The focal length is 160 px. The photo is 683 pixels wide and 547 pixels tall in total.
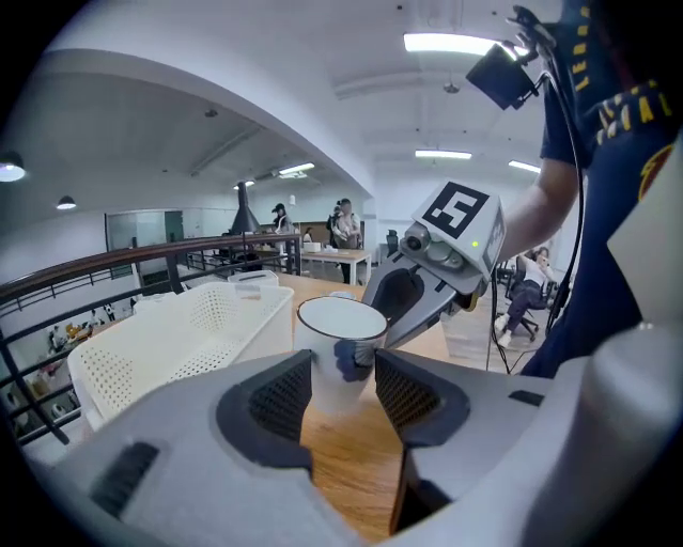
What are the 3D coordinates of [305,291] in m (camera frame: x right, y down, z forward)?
(-0.167, 0.081, 0.726)

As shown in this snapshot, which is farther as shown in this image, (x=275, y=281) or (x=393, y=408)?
(x=275, y=281)

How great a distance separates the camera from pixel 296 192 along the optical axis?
5269mm

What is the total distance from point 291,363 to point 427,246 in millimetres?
157

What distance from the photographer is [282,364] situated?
7.2 centimetres

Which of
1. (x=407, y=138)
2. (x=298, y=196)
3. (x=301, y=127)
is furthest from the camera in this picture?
(x=298, y=196)

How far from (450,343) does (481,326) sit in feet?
2.33

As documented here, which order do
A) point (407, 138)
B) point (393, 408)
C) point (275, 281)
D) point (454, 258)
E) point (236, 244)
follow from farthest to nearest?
point (407, 138) → point (236, 244) → point (275, 281) → point (454, 258) → point (393, 408)

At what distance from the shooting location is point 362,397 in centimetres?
23.8

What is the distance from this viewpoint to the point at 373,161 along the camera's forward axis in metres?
4.06

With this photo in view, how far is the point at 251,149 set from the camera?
10.725 feet

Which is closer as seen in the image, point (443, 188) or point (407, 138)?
point (443, 188)

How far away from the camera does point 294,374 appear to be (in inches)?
2.91

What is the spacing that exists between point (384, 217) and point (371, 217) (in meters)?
0.39

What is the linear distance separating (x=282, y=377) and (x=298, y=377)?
16mm

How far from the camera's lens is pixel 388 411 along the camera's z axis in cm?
7.5

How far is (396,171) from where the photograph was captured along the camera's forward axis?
4028 millimetres

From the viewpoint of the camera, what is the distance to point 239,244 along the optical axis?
1150 mm

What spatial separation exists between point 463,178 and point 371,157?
2615mm

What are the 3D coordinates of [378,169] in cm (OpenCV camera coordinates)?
(110.6, -307.3, 418.3)

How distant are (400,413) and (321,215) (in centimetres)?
556.5

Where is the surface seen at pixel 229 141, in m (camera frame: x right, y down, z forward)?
(-2.726, -3.207, 2.742)

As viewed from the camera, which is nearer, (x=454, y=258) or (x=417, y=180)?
(x=454, y=258)
